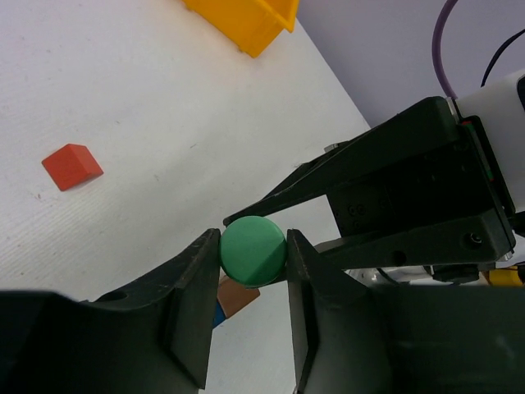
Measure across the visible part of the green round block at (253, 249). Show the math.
Real size ~ 3.0 cm
Edge pixels: (253, 216), (253, 286)
Size in pixels = 286 - 216 = 70 px
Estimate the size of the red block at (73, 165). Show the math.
Real size ~ 3.7 cm
Edge pixels: (53, 179), (91, 154)
Size in pixels = sqrt((91 - 53)**2 + (179 - 154)**2) = 45 px
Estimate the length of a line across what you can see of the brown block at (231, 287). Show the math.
Real size ~ 3.2 cm
Edge pixels: (224, 278), (244, 306)
Size in pixels = sqrt((244 - 224)**2 + (306 - 278)**2) = 34 px
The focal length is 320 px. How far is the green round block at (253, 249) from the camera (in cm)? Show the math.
Depth = focal length * real size / size in pixels = 320 * 3.0 / 70 = 13.7 cm
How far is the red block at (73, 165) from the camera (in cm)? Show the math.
Depth = focal length * real size / size in pixels = 320 * 3.7 / 45 = 26.3 cm
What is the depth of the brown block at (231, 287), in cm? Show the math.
Depth = focal length * real size / size in pixels = 320 * 3.2 / 34 = 30.1 cm
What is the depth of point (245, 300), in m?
0.298
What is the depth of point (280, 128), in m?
0.487
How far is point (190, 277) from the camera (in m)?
0.093
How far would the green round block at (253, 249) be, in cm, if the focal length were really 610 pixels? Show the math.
Depth = focal length * real size / size in pixels = 610 * 3.0 / 70 = 26.1 cm
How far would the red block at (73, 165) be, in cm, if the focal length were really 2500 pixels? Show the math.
Depth = focal length * real size / size in pixels = 2500 * 3.7 / 45 = 205.6 cm
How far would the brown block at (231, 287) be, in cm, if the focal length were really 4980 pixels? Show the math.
Depth = focal length * real size / size in pixels = 4980 * 3.2 / 34 = 468.7 cm
